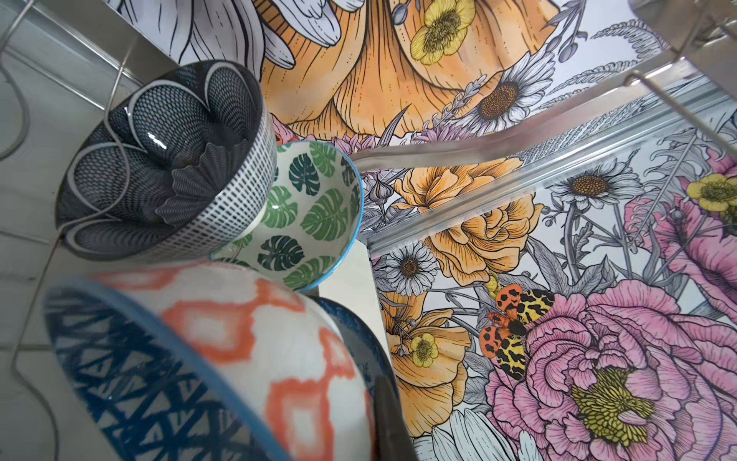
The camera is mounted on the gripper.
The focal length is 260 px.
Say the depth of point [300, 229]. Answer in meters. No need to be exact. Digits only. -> 0.23
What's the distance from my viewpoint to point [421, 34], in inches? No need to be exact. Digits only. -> 10
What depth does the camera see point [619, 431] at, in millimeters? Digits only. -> 377
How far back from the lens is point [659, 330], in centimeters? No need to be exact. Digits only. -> 39
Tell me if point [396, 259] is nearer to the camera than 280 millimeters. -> No.
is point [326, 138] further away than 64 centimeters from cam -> No.
